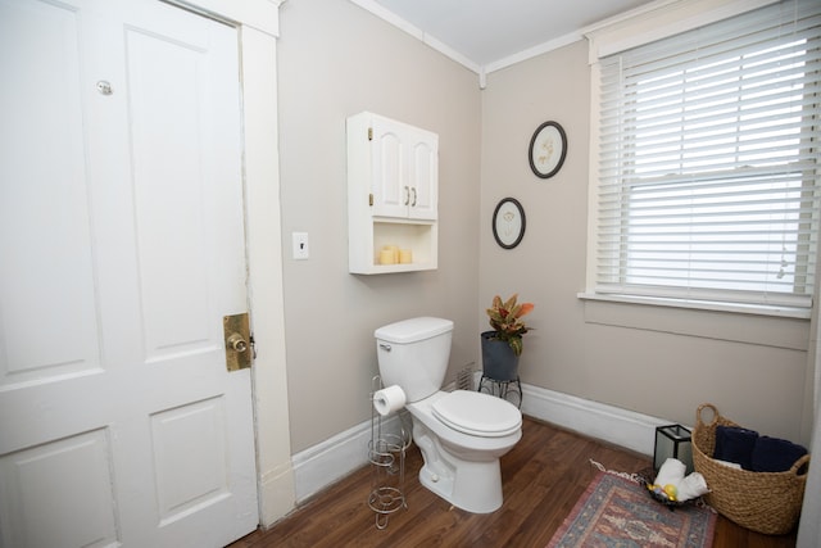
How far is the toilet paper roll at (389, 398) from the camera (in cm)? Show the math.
Edges: (374, 407), (404, 392)
Real size: about 16.7 cm
Size in pixels = sqrt((404 - 374)^2 + (407 - 392)^2) = 34 px
Focal length: about 370 px
Distance = focal length * real size / size in pixels = 370 * 16.7 / 34 = 181.7 cm
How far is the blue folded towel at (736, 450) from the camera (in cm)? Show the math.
Edges: (715, 438), (755, 446)
Real size: about 19.6 cm
Size in pixels = sqrt((755 - 715)^2 + (446 - 438)^2) = 41 px
Distance = focal length * real size / size in pixels = 370 * 19.6 / 41 = 176.9 cm
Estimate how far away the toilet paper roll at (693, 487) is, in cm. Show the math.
Edges: (677, 497), (707, 484)
Real size: about 15.0 cm
Size in pixels = sqrt((707 - 677)^2 + (497 - 484)^2) = 33 px
Distance = focal length * real size / size in pixels = 370 * 15.0 / 33 = 168.2 cm
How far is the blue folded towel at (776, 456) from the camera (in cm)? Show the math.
Edges: (752, 453), (807, 453)
Real size: about 24.8 cm
Size in pixels = 807 - 752 = 55 px
Distance = focal length * real size / size in pixels = 370 * 24.8 / 55 = 166.8 cm
